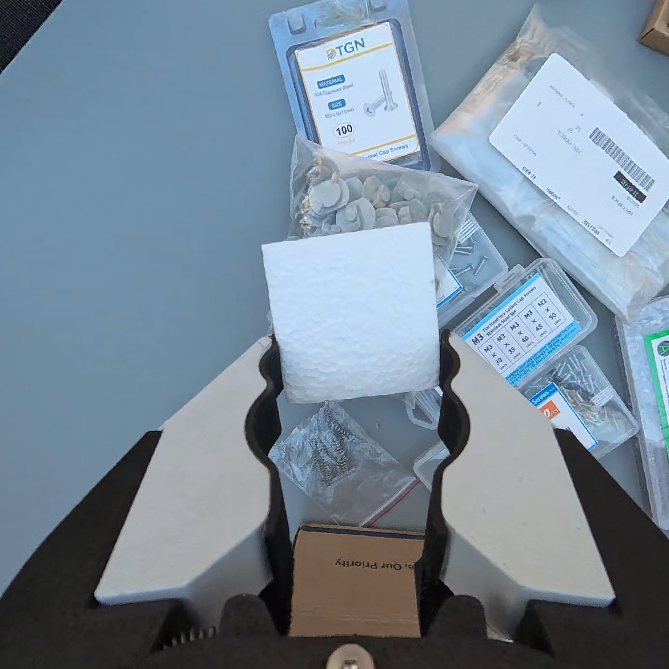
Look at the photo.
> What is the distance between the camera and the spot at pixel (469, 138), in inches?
Approx. 10.5 inches.
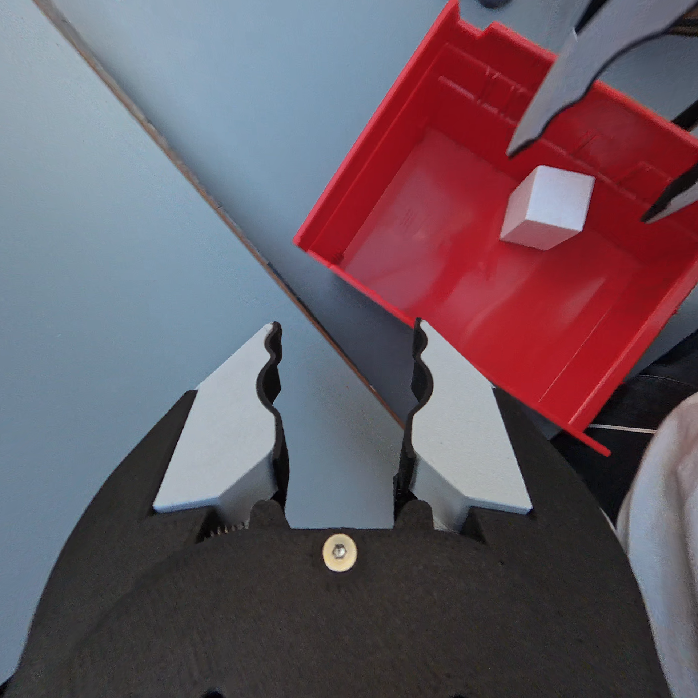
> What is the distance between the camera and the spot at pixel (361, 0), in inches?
Approx. 12.3 inches.
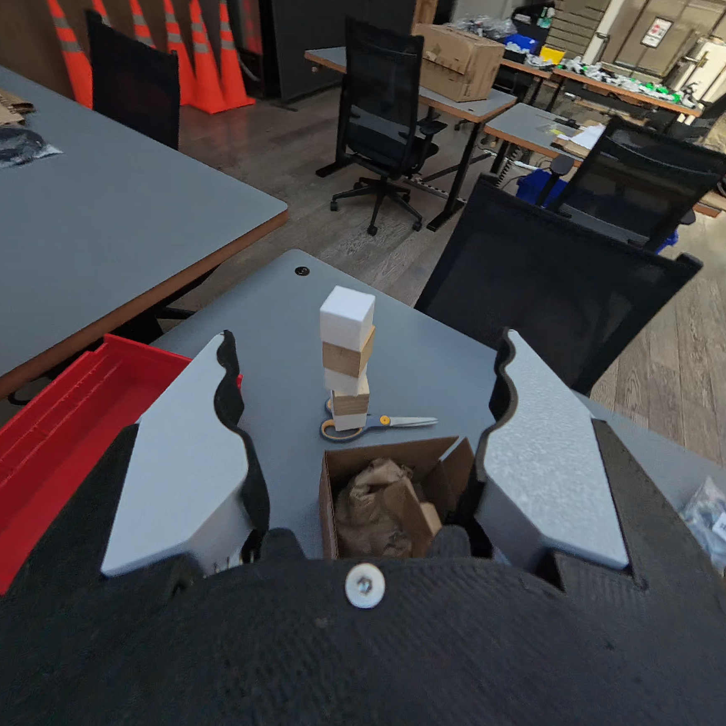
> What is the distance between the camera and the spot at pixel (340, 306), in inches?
Approx. 14.4 inches.
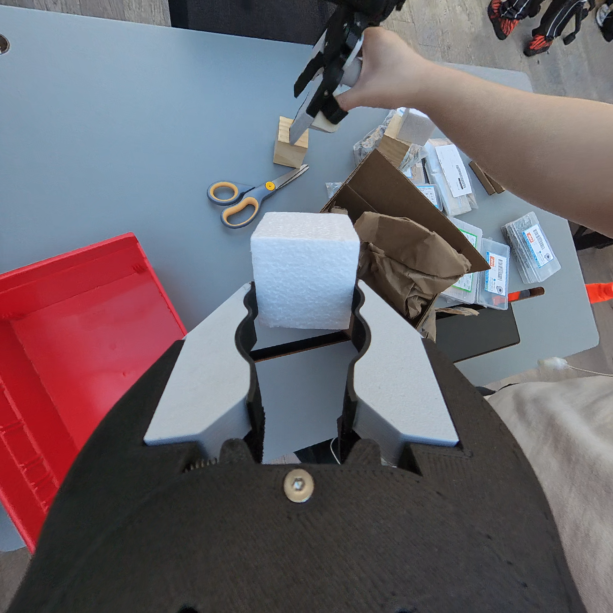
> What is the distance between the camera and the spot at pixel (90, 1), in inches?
Approx. 44.6 inches.
